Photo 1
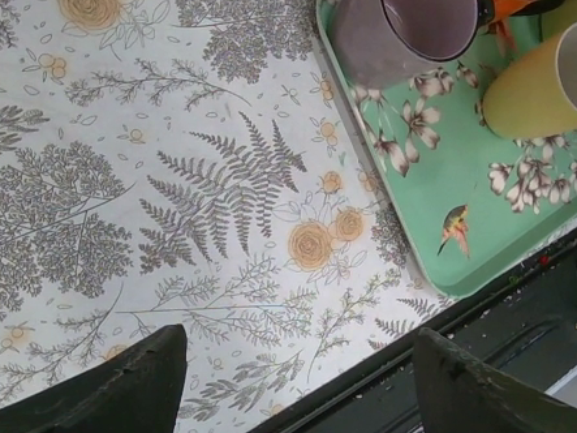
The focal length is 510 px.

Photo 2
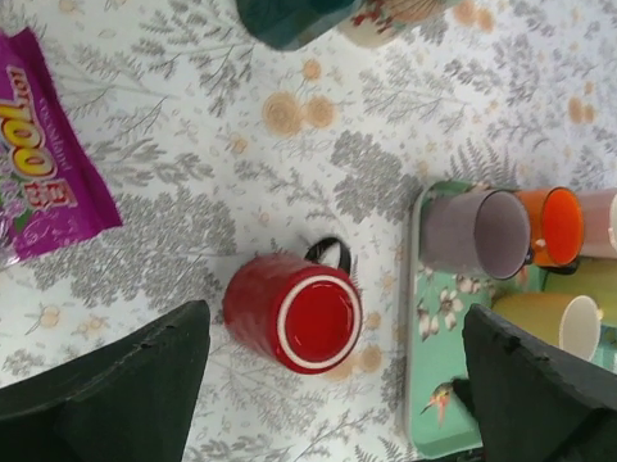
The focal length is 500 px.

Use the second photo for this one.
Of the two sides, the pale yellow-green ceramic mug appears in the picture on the right.
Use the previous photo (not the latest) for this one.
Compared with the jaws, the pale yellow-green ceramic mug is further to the right in the image.
